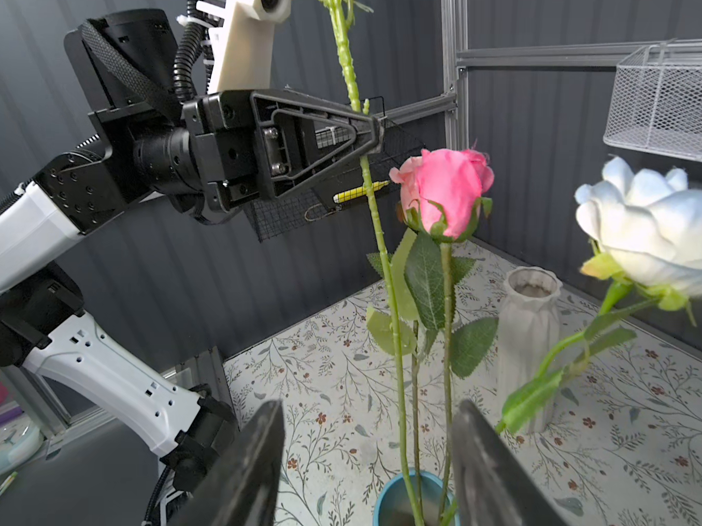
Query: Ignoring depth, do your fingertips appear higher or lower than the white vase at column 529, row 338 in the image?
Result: lower
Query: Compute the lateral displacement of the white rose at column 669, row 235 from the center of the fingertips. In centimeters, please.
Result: right 12.9 centimeters
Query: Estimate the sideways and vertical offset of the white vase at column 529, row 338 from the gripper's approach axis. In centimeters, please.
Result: right 21.5 centimeters and down 24.5 centimeters
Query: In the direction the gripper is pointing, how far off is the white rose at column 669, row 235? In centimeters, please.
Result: roughly 6.5 centimeters
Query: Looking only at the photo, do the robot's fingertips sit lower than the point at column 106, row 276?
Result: yes
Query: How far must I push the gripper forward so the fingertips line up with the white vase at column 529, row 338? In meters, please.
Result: roughly 0.277 meters
